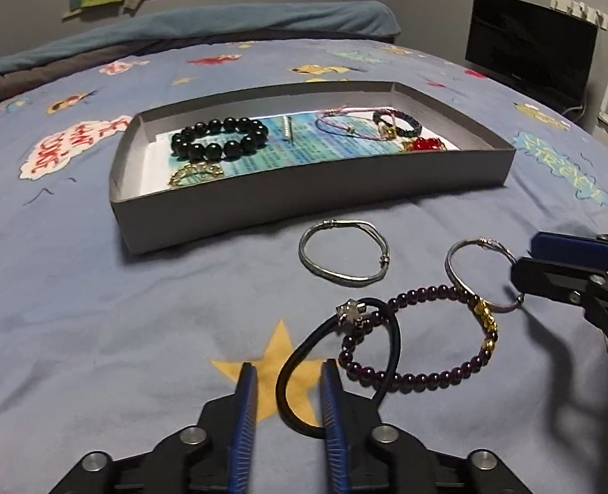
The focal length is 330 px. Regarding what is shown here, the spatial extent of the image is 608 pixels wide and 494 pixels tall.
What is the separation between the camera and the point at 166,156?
0.871 feet

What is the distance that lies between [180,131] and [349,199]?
8.03 inches

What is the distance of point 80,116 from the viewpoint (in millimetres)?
397

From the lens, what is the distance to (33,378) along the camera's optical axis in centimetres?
10.0

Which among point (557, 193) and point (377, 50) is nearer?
point (557, 193)

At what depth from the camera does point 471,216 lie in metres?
0.20

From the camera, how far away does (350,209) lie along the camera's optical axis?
0.20 metres

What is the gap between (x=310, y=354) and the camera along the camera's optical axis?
0.418 ft

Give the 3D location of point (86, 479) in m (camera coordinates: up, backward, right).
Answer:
(-0.052, -0.049, -0.051)

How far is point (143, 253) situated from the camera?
0.17m

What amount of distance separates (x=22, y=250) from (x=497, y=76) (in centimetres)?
186.7

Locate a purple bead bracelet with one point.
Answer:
[420,339]

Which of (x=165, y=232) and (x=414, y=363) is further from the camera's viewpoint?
(x=165, y=232)

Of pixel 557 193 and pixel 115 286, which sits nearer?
pixel 115 286

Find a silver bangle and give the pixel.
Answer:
(343, 256)

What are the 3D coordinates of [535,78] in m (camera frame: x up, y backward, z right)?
(0.819, -1.094, 1.060)

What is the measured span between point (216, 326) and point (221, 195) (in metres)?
0.07

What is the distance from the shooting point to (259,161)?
24.9 centimetres

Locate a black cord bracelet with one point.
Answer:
(282, 389)

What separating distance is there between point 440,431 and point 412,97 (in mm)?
343

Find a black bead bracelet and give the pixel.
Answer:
[220,137]
